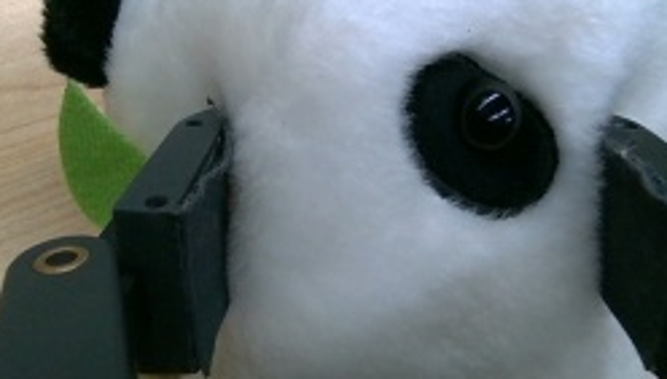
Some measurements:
Measured from the camera, pixel (665, 227) is 2.7 inches away.
Along the camera's viewing axis, pixel (415, 173) is 3.2 inches out.
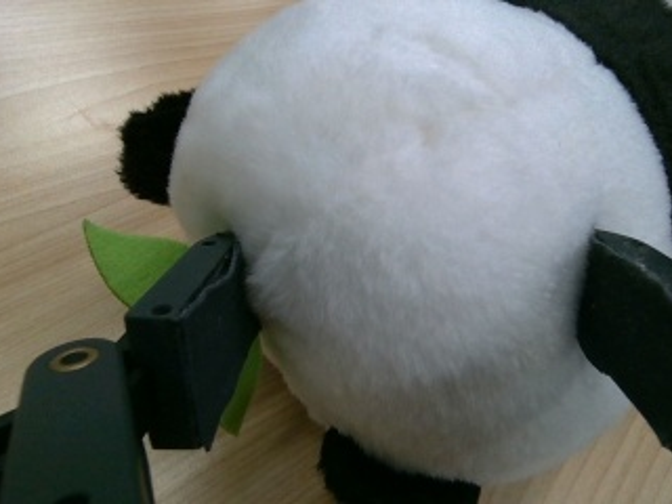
Measured from the camera, pixel (244, 129) is 4.1 inches away.
Along the camera's viewing axis, pixel (80, 51) is 8.9 inches out.
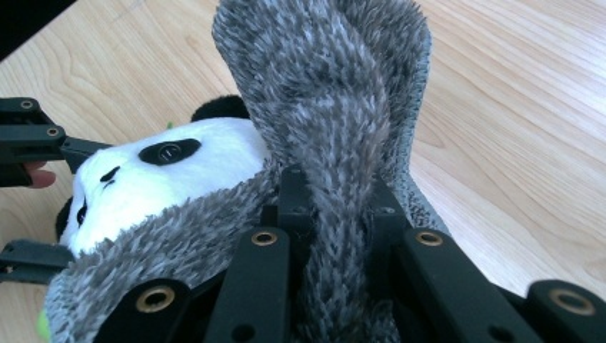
Measured from the camera, pixel (588, 19) is 8.5 inches away.
Along the camera's viewing axis, pixel (57, 16) is 14.5 inches out.
